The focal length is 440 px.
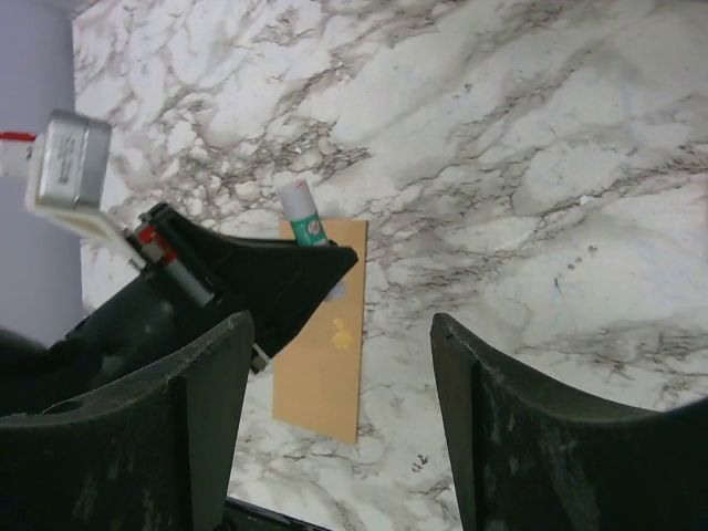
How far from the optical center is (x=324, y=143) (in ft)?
1.460

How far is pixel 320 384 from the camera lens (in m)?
0.449

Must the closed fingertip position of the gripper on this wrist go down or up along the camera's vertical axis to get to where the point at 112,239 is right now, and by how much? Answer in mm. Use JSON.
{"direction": "up", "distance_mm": 33}

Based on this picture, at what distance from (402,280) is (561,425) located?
34.8 centimetres

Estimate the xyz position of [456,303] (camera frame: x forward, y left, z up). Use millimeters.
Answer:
(375, -85, -30)

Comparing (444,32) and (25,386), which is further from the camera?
(444,32)

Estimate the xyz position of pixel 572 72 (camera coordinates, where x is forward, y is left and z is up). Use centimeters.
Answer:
(32.4, -16.3, 14.8)

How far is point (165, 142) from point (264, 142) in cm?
18.4

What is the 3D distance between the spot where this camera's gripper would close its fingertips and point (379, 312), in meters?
0.267

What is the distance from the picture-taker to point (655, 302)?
29.9 centimetres

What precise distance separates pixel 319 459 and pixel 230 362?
374 mm

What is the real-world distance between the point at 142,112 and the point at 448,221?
0.486 meters

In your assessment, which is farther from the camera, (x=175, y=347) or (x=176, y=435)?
(x=175, y=347)

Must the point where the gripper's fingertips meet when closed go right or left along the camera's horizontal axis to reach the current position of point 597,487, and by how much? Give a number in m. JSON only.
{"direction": "right", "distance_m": 0.035}

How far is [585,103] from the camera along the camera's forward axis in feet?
1.051

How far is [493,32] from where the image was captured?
0.355m

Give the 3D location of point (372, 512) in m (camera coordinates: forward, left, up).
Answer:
(0.422, -0.015, -0.239)

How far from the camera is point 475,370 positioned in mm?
94

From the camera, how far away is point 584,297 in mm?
323

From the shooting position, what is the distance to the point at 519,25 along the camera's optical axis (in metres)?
0.344

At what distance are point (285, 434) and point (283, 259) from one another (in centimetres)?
29.0

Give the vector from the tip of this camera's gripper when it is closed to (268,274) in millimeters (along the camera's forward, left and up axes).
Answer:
(106, 47, 16)

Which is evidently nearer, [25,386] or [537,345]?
[25,386]

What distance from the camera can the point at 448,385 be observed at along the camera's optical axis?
4.79 inches

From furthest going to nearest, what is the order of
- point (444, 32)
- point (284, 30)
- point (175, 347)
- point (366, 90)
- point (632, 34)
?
point (284, 30), point (366, 90), point (444, 32), point (632, 34), point (175, 347)

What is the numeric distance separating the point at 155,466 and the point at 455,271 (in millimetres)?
321

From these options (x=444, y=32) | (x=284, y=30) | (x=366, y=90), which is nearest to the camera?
(x=444, y=32)
